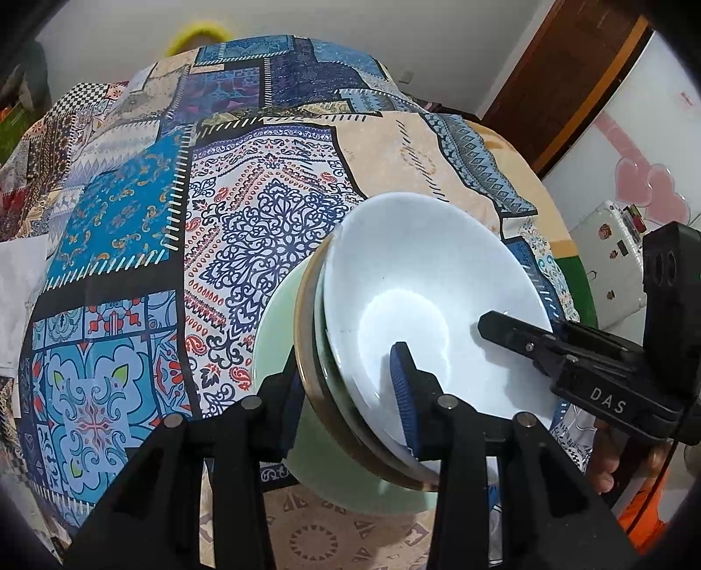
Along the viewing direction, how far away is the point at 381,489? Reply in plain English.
The point at 381,489 lies at roughly 11.9 cm from the camera.
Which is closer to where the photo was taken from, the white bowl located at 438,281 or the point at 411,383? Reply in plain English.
Of the two, the white bowl located at 438,281 and the point at 411,383, the one nearest the camera is the point at 411,383.
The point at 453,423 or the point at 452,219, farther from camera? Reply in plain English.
As for the point at 453,423 and the point at 452,219, the farther away is the point at 452,219.
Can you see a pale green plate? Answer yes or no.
yes
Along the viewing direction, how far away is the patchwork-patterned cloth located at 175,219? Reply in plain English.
The picture puts the patchwork-patterned cloth located at 175,219 at a depth of 19.7 cm.
